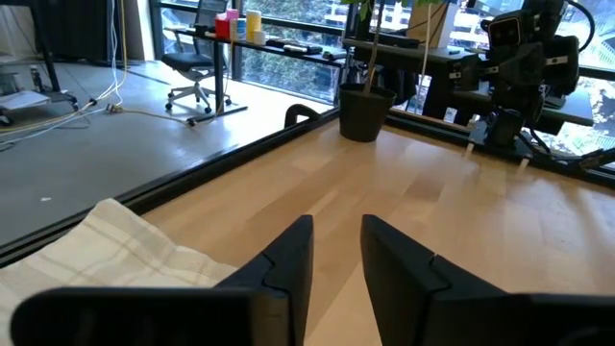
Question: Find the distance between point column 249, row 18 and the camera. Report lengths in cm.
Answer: 231.5 centimeters

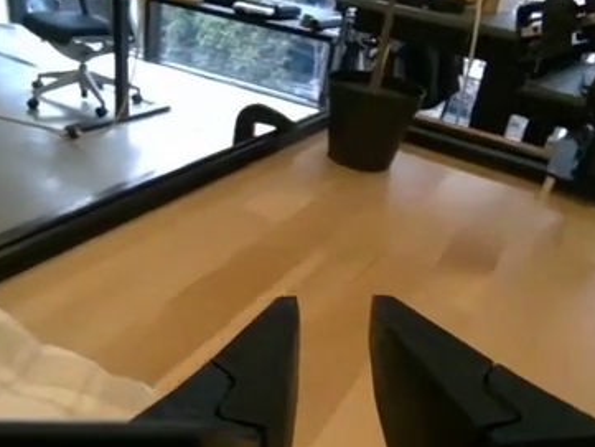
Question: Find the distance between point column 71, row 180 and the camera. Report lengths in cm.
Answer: 244.9 centimeters

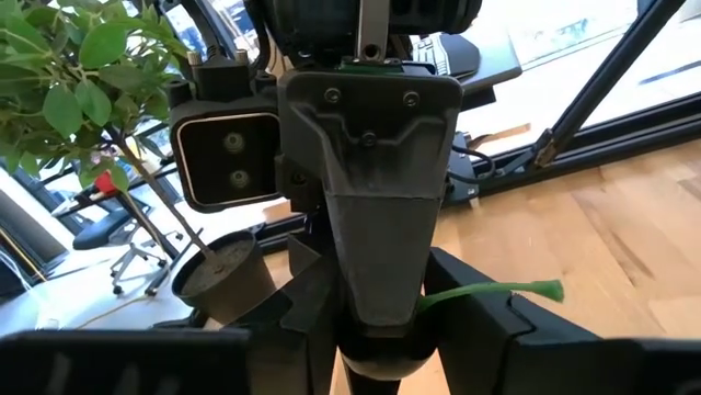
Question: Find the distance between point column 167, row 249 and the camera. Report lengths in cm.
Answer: 298.3 centimeters

